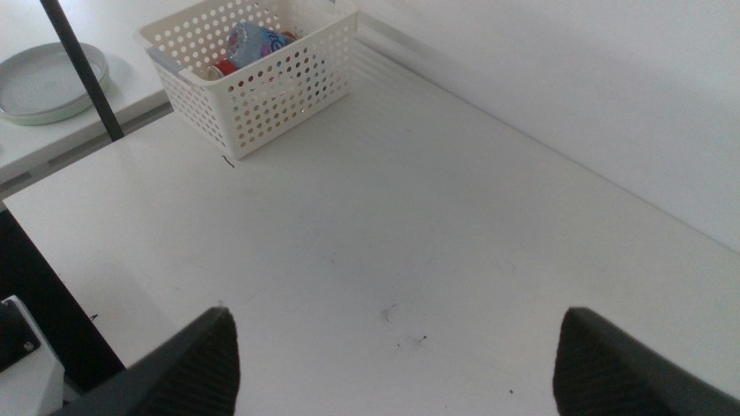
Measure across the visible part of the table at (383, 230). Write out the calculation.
Physical span ≈ 86.7 cm
Endpoints: (26, 230), (693, 230)
Span in the image = 693 − 26 = 667 px
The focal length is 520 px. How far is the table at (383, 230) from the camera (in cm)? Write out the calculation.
Distance from the camera = focal length × physical span / span in the image = 520 × 86.7 / 667 = 67.6 cm
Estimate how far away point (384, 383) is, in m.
0.55
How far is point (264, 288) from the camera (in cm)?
62.1
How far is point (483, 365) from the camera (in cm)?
56.3
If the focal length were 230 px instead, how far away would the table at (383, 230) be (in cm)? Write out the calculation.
Distance from the camera = focal length × physical span / span in the image = 230 × 86.7 / 667 = 29.9 cm
